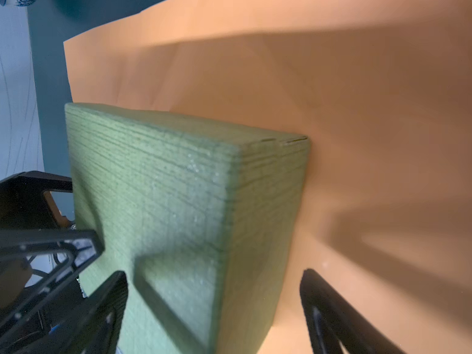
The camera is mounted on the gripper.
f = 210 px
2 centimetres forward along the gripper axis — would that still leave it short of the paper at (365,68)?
yes
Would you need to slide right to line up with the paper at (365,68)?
yes
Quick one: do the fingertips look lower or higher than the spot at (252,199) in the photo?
lower
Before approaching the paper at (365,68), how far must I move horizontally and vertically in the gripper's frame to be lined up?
7.0 centimetres to the right, then 8.2 centimetres up
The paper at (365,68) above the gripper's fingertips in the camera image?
yes
